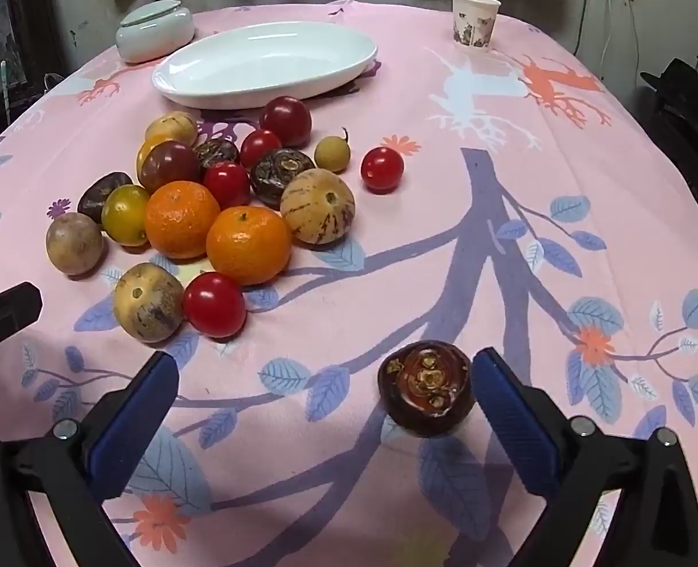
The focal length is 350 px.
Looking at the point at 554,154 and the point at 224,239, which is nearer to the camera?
the point at 224,239

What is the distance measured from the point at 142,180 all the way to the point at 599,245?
0.313m

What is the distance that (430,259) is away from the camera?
0.199m

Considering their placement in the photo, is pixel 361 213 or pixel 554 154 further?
pixel 554 154

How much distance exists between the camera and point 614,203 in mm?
224

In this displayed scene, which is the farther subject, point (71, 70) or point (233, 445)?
point (71, 70)

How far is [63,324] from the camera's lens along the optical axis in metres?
0.163

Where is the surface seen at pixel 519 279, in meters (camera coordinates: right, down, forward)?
(0.100, -0.001, 0.190)

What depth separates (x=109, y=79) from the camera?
0.378 m

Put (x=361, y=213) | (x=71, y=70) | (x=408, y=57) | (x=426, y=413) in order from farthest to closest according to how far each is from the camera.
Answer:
(x=71, y=70) → (x=408, y=57) → (x=361, y=213) → (x=426, y=413)

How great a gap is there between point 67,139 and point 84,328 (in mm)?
280

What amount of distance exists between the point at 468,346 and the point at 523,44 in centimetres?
55.9

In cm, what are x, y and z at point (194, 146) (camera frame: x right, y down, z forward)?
(-13.0, -11.4, 26.1)

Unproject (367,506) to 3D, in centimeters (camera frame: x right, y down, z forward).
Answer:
(0.9, 9.3, 12.5)

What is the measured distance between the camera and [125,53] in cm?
38.9

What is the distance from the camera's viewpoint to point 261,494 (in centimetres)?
12.6

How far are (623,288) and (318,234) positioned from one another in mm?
202

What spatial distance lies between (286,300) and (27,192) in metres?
0.307

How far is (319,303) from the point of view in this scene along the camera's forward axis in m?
0.182

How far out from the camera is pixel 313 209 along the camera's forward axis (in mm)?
180

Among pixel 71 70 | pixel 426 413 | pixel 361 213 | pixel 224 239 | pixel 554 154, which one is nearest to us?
pixel 426 413

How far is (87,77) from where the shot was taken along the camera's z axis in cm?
38.7
